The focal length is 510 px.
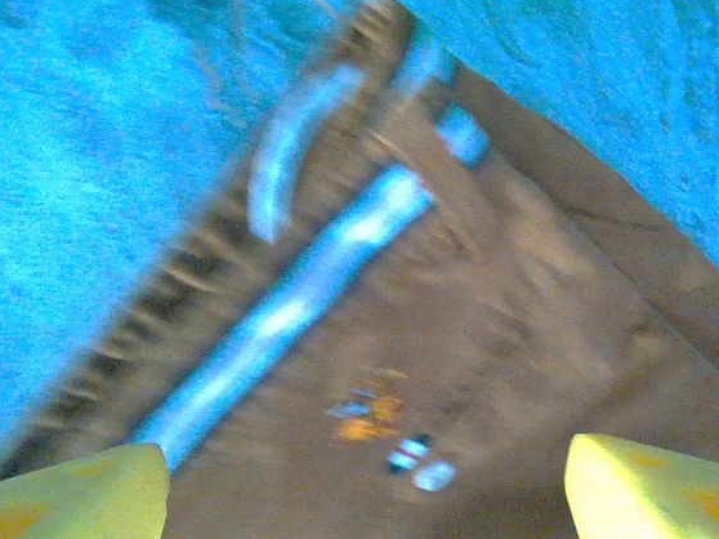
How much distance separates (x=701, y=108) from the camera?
24.1 cm

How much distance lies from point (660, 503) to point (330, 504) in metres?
0.159

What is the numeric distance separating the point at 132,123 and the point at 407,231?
0.099 metres

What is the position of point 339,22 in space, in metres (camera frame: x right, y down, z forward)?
(-0.007, -0.081, 0.167)

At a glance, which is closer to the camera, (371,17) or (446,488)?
(371,17)

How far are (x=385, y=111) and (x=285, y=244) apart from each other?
0.058 m

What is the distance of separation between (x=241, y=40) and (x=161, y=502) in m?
0.131

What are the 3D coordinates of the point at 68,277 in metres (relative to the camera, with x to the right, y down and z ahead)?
(-0.089, 0.003, 0.153)

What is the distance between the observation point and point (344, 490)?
0.202 m

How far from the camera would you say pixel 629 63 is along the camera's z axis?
0.218m

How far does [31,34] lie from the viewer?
0.136 m

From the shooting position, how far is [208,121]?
15.8cm

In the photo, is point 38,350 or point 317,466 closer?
point 38,350

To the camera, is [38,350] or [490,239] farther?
[490,239]

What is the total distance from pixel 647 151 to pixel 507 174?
87 millimetres

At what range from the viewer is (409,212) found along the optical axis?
186 mm

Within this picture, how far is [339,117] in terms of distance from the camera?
0.568 ft

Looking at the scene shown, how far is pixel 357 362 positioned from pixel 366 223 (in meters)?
0.054

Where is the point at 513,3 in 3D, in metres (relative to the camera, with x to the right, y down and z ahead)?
(0.058, -0.100, 0.190)

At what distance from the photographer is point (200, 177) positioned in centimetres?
16.1

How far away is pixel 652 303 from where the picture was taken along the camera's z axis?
0.770ft
